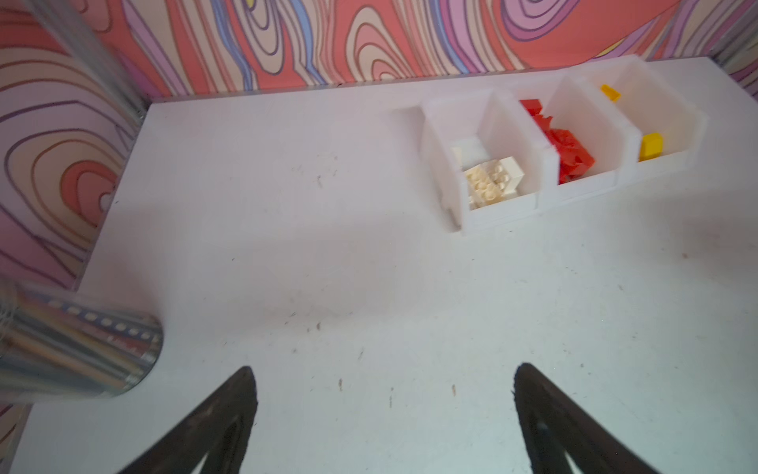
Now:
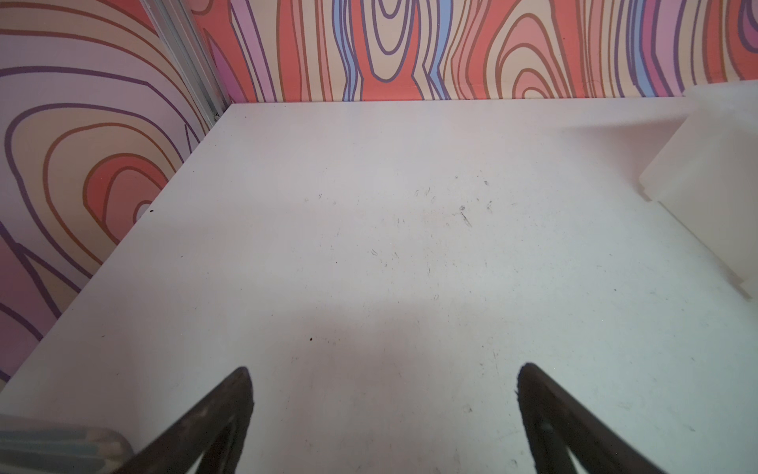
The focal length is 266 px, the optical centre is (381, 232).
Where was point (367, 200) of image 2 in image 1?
[262, 177]
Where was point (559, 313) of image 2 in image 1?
[357, 228]
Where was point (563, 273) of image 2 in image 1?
[365, 208]
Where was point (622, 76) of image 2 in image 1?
[443, 60]
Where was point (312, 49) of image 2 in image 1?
[208, 54]
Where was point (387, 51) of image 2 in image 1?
[269, 53]
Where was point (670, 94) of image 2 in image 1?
[478, 71]
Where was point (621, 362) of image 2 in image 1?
[378, 246]
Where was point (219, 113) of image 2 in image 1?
[142, 110]
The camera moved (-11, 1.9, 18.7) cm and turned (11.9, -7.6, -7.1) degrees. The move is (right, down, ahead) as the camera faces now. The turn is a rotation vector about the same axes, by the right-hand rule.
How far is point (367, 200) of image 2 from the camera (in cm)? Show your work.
Same point in image 1: (262, 177)
Lens distortion: small
With the camera's turn undone = (262, 177) rotated by (-11.9, 7.6, 7.1) degrees = (308, 223)
Disparity in x = 308 - 367 = -59 px
Pixels from centre = 308 - 381 = -73 px
Depth = (focal length · move right - pixels from centre · move ahead) / disparity = (266 · (-11) - (-73) · 18.7) / (-59) = (-2926 - (-1365.1)) / (-59) = -1560.9 / (-59) = 26.5 cm
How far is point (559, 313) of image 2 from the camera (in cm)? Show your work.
Same point in image 1: (357, 228)
Lens distortion: small
With the camera's turn undone = (357, 228) rotated by (-11.9, 7.6, 7.1) degrees = (389, 283)
Disparity in x = 389 - 559 = -170 px
Pixels from centre = 389 - 381 = 8 px
Depth = (focal length · move right - pixels from centre · move ahead) / disparity = (266 · (-11) - 8 · 18.7) / (-170) = (-2926 - 149.6) / (-170) = -3075.6 / (-170) = 18.1 cm
